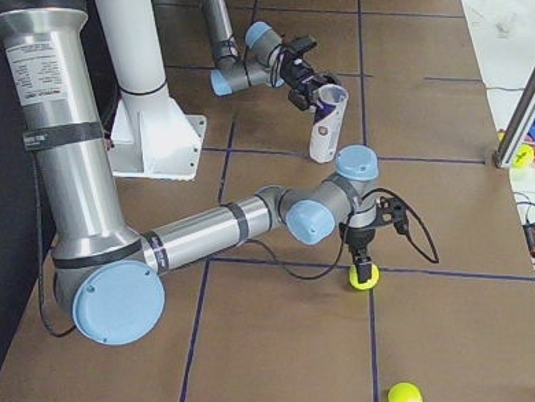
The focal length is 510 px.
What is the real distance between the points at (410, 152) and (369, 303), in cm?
54.6
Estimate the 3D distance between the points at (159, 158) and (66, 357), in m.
0.613
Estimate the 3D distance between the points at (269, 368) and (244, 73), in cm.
86.5
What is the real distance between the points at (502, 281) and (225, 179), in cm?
77.0
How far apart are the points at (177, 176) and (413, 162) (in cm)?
67.1
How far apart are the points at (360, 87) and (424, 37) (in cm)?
40.8
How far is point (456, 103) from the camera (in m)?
1.624
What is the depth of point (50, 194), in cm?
62.4
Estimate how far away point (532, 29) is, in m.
2.065
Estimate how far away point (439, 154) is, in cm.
147.9
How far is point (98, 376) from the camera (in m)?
1.079
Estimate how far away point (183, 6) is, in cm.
195.7
